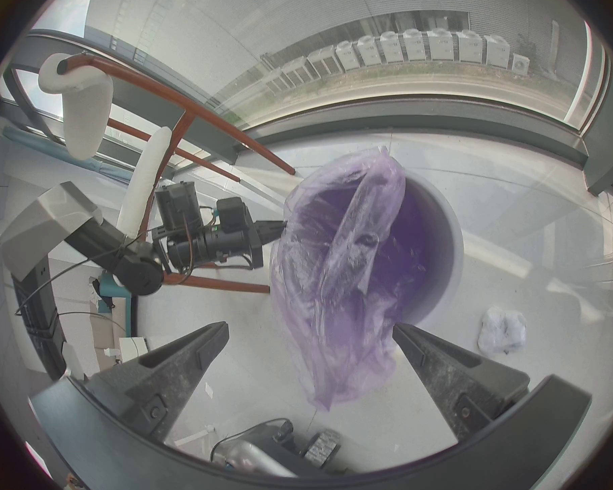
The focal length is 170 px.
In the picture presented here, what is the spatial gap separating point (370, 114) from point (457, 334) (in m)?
0.615

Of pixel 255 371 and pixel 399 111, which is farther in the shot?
pixel 255 371

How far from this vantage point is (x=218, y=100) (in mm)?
550

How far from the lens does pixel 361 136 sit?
1.553 ft

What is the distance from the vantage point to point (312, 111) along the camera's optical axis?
53.6cm

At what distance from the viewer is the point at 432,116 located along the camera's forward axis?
325 millimetres

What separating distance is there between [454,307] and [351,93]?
2.157 feet

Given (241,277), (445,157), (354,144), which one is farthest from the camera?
(241,277)

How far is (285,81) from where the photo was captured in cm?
43.5

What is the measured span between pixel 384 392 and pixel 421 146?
0.645 m

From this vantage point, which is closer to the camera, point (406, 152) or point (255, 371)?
point (406, 152)

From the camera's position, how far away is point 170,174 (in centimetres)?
163.7

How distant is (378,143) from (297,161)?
0.285 metres

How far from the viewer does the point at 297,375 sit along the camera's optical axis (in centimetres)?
47.9

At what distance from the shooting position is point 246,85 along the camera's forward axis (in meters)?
0.462

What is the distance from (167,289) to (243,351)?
1.034m

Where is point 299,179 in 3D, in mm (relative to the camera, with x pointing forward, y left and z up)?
(583, 26, 228)

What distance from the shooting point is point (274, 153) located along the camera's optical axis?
672mm

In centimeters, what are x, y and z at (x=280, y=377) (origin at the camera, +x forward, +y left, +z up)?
(50.7, 9.2, -45.0)

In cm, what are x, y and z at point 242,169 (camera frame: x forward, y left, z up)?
(80.7, 32.4, 37.7)

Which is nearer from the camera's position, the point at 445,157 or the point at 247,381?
the point at 445,157

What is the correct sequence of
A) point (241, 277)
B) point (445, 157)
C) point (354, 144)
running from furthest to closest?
point (241, 277)
point (354, 144)
point (445, 157)

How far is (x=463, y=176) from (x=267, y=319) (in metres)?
0.724
